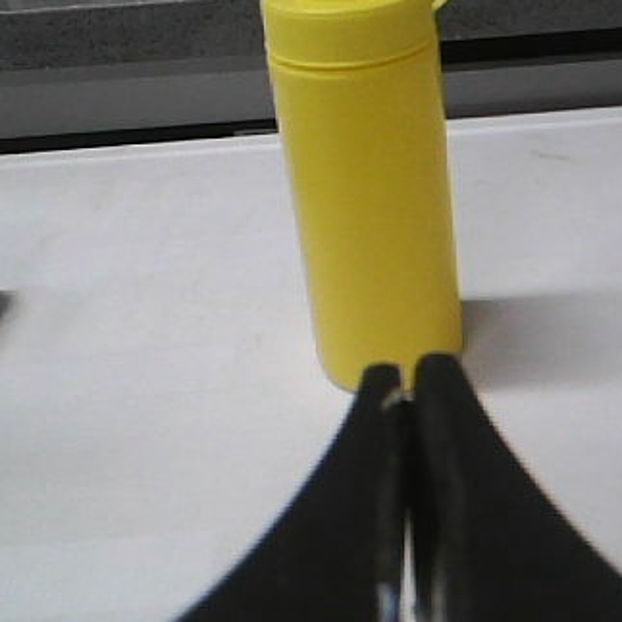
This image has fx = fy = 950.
<question>left or right for the bottle</question>
<answer>Left.</answer>
<question>Guess how far the bottle is from the lens.</question>
<answer>~32.7 cm.</answer>
